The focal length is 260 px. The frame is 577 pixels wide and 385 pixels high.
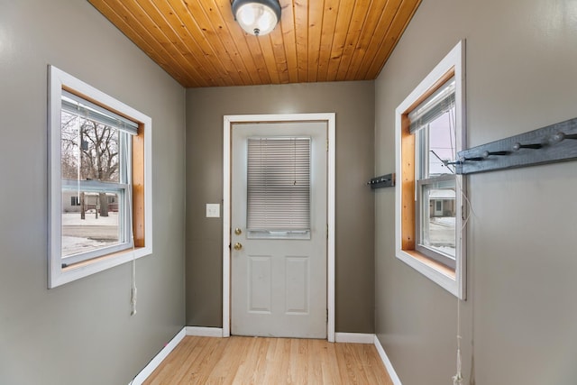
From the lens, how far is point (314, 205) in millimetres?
2561

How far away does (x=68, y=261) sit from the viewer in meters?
1.41

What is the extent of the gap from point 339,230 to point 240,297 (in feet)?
3.87

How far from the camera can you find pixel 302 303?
2.57 m

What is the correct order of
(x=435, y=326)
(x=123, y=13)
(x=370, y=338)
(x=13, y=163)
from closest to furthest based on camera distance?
(x=13, y=163) < (x=435, y=326) < (x=123, y=13) < (x=370, y=338)

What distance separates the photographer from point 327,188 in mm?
2541

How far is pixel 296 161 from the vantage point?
2.57m

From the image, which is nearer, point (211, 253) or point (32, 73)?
point (32, 73)

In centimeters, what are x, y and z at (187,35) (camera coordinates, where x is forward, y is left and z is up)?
(178, 68, 106)

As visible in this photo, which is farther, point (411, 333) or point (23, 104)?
point (411, 333)

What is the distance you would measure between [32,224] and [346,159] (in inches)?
87.6

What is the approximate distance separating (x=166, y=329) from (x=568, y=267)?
8.52 ft

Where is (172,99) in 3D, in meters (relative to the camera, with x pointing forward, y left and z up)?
(2.41, 1.06, 0.85)

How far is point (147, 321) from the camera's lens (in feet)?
6.63

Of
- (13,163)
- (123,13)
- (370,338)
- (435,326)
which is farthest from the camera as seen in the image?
(370,338)

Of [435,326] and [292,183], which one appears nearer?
[435,326]

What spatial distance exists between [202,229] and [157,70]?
1460mm

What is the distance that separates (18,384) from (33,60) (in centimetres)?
139

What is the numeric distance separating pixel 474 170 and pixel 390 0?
1.09m

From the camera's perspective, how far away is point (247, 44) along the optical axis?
1.90m

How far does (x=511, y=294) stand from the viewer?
0.81 meters

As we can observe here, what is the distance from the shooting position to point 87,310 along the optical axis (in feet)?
4.78

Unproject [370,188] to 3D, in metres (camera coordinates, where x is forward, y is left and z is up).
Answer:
(2.51, -0.78, 0.03)
